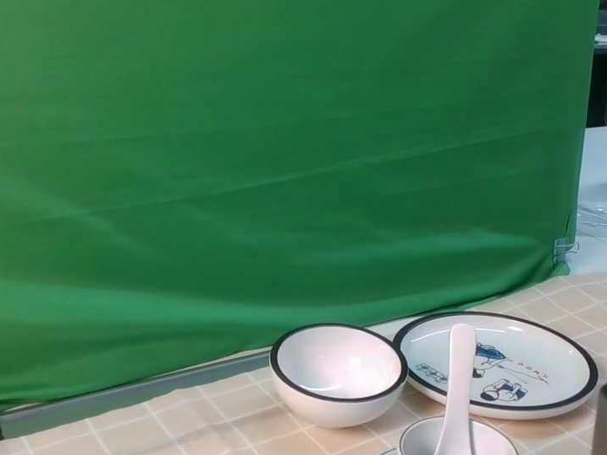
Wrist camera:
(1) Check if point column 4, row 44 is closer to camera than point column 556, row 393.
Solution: Yes
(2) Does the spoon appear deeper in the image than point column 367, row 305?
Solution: No
